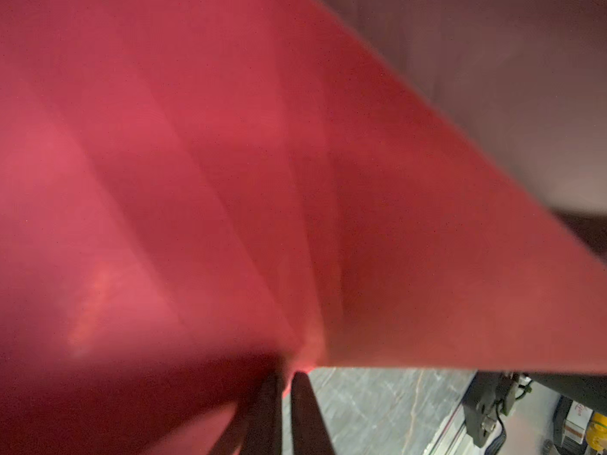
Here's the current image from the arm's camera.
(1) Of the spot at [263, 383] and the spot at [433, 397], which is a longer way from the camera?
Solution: When the spot at [263, 383] and the spot at [433, 397] are compared by camera distance, the farther is the spot at [433, 397].
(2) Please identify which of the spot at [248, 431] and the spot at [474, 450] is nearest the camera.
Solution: Of the two, the spot at [248, 431] and the spot at [474, 450], the one nearest the camera is the spot at [248, 431].
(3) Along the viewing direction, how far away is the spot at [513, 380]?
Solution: In camera coordinates, the spot at [513, 380] has a depth of 252 millimetres.
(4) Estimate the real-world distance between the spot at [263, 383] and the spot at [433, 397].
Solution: The vector from the spot at [263, 383] to the spot at [433, 397] has a length of 149 millimetres.
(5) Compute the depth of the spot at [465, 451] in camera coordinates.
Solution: In this image, the depth of the spot at [465, 451] is roughly 250 millimetres.
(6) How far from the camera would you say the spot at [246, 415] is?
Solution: From the lens, the spot at [246, 415] is about 92 millimetres away.
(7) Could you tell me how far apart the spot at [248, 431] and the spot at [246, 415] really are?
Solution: The real-world distance between the spot at [248, 431] and the spot at [246, 415] is approximately 26 millimetres.
